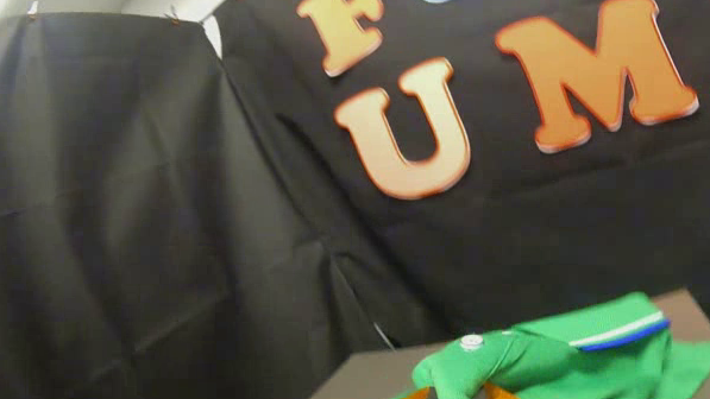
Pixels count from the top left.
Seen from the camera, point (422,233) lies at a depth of 98.1 centimeters.
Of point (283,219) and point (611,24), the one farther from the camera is point (283,219).
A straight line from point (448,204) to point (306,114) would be 49.6 centimeters long.
